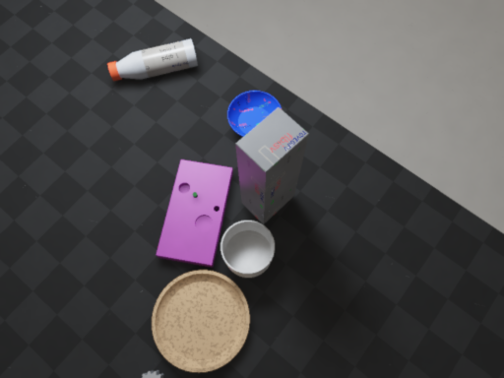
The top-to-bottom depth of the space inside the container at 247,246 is 4.2 cm.
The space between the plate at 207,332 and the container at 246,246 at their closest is 1.1 cm.
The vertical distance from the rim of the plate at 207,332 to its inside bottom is 1.0 cm.
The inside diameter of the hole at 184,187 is 1.8 cm.
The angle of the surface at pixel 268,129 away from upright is 90°.
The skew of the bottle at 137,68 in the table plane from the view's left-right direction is 16°.
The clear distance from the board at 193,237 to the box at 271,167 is 2.3 cm.
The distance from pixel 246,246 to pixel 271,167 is 20.3 cm.
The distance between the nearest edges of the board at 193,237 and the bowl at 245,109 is 5.2 cm.
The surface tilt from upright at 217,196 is 90°.
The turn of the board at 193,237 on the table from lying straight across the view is 80°.
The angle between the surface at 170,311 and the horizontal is 1°.
